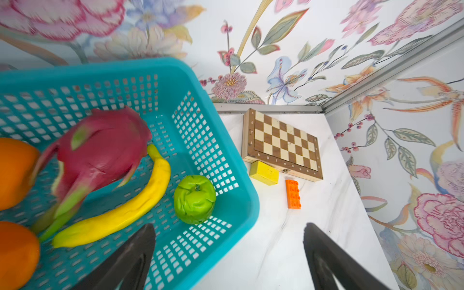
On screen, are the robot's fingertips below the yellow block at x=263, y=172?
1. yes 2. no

1

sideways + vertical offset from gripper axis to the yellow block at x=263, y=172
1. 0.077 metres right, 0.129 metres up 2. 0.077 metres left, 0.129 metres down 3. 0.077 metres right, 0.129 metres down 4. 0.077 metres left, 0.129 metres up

3

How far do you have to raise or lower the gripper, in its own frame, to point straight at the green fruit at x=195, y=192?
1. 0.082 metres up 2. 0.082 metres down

2

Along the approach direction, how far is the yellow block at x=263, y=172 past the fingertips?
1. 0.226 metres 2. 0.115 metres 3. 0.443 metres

1

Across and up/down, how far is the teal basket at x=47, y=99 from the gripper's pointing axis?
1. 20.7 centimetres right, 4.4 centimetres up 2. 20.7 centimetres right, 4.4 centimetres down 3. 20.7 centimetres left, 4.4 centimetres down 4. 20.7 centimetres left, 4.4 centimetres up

4

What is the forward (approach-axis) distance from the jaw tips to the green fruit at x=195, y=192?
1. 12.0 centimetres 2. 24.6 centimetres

1

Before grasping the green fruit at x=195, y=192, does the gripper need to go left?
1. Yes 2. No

1

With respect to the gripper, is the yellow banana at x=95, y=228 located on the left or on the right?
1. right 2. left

2

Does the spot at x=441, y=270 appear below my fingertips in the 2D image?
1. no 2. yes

2

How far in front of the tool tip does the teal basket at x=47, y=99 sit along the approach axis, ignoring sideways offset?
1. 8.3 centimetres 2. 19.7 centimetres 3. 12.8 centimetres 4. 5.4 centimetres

3

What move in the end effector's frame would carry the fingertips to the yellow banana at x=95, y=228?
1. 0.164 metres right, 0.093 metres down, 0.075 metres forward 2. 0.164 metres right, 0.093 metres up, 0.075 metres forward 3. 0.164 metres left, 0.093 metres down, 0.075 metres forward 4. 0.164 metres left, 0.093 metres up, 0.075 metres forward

3

